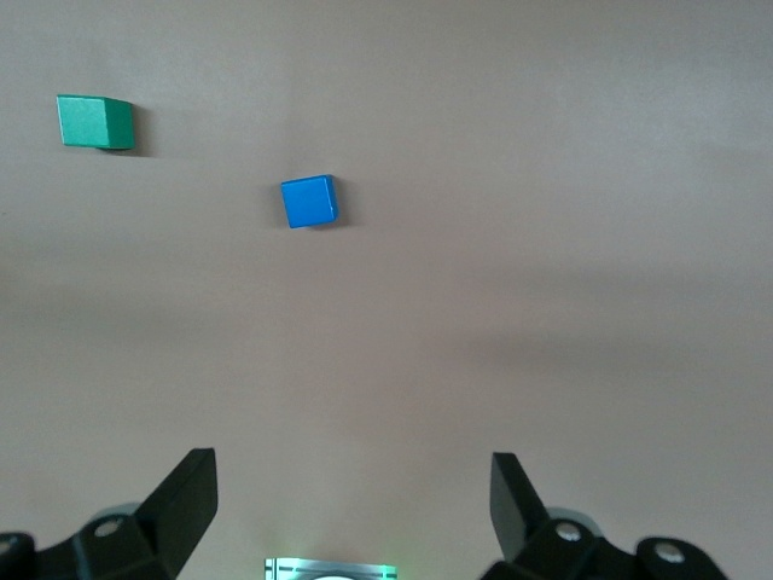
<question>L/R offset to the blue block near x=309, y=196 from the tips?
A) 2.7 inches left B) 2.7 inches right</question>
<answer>A</answer>
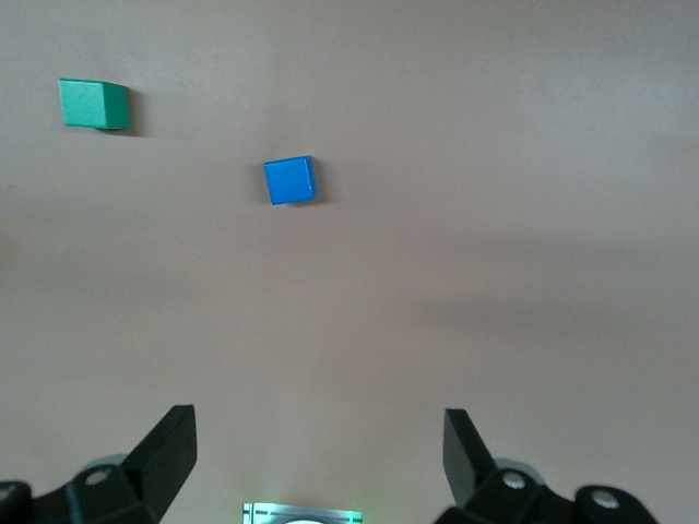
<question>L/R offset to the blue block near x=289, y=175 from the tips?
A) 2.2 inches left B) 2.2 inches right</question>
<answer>A</answer>
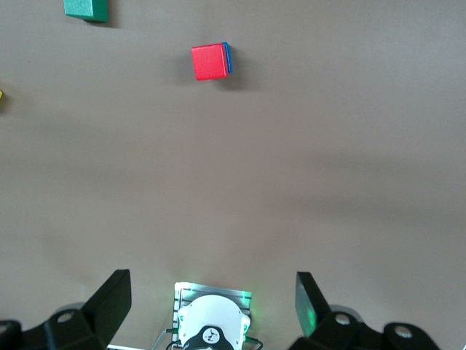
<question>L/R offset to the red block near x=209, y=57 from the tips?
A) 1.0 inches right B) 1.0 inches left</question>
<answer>B</answer>
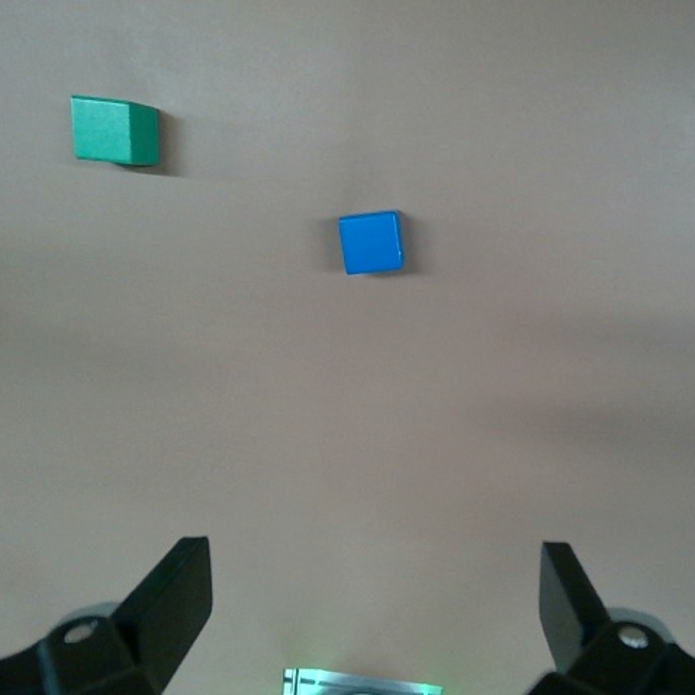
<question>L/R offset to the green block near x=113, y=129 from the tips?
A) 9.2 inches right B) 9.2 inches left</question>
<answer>B</answer>
